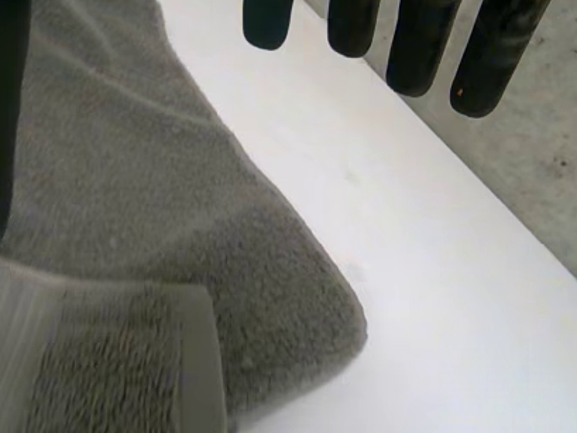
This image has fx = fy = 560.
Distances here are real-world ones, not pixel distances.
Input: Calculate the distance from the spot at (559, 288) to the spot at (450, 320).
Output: 22.9 cm.
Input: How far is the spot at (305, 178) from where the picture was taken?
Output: 44.0 cm.
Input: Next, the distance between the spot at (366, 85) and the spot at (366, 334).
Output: 40.3 cm.
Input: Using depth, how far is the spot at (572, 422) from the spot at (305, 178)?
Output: 27.5 cm.
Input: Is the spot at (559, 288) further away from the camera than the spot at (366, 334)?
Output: Yes.
